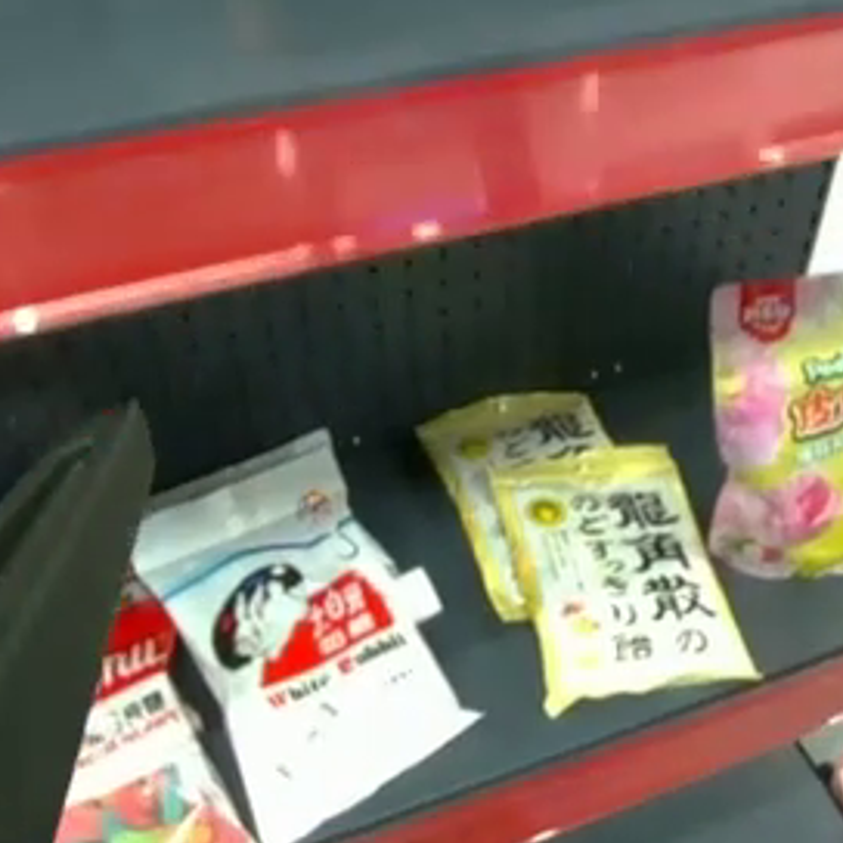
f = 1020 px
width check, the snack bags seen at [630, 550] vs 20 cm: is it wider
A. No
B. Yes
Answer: A
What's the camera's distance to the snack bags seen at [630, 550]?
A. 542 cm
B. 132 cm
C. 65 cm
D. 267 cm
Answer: C
